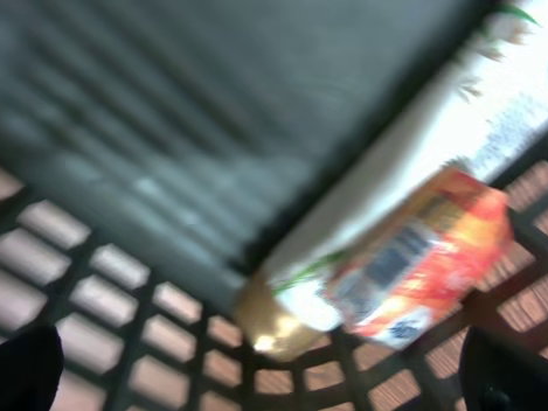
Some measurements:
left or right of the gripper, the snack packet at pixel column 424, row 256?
right
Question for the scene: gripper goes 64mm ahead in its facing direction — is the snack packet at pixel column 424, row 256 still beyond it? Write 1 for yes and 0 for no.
0
